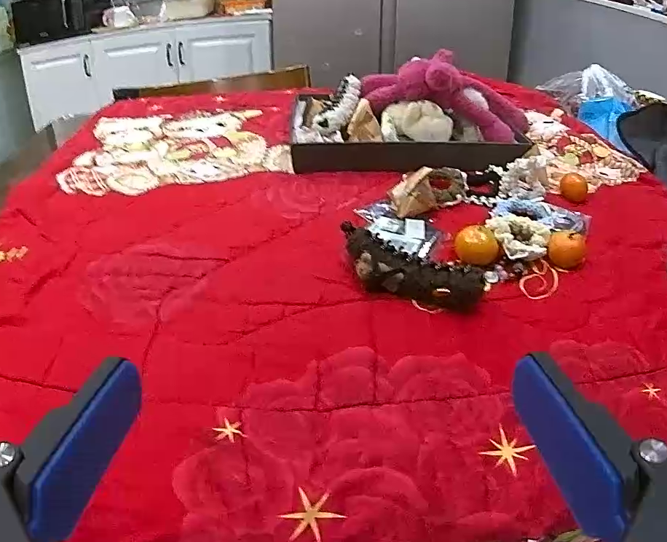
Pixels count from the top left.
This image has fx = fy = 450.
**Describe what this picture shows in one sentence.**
A gripper's two blue-padded fingers reach over a table covered with a red quilted cloth, which holds a dark open box with plush toys, some small orange fruits and a pile of hair accessories.

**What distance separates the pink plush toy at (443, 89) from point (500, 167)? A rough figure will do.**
Roughly 12 centimeters

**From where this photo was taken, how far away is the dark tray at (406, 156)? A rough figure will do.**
Roughly 53 centimeters

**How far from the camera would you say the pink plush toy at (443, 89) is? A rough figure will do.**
Roughly 52 centimeters

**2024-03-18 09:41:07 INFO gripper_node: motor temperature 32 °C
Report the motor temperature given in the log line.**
The motor temperature is 32 °C.

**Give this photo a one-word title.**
Tabletop

